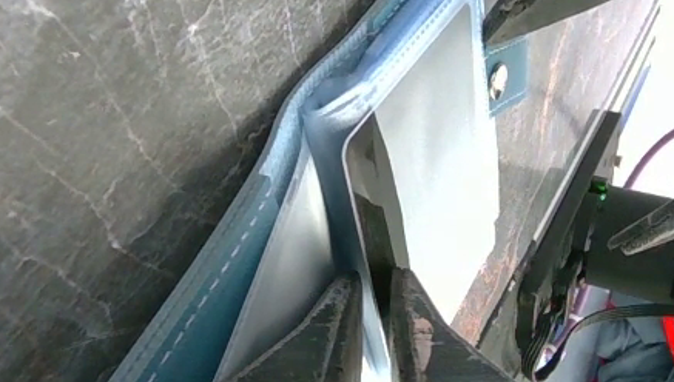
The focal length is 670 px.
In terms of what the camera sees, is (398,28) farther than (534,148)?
No

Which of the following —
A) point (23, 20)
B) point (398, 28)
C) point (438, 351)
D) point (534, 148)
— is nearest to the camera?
point (23, 20)

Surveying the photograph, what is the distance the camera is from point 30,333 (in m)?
0.08

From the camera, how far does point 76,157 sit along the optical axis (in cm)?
8.3

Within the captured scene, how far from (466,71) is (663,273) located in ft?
0.86

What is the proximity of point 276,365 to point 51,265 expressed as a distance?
0.03m

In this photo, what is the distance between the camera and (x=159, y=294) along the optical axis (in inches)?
4.00

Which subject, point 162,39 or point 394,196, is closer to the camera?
point 162,39

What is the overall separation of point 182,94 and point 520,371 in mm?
307

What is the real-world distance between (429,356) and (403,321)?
0.64 inches

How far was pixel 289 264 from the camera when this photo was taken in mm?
118

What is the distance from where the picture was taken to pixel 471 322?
0.853 feet

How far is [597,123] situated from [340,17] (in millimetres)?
343

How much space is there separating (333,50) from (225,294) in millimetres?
50

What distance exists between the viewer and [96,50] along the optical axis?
8.2 centimetres

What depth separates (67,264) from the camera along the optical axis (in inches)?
3.37

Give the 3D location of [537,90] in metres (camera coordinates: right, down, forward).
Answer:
(0.082, -0.041, 0.268)

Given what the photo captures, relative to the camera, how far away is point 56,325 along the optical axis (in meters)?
0.09

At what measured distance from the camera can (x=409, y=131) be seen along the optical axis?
13.6 cm

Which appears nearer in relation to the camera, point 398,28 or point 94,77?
point 94,77

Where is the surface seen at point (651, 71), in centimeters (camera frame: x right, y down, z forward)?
(30.9, -11.7, 63.5)

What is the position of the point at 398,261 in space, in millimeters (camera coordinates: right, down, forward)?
(14, 15, 143)

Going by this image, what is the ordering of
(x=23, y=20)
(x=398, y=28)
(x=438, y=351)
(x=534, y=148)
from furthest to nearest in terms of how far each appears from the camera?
(x=534, y=148) → (x=398, y=28) → (x=438, y=351) → (x=23, y=20)
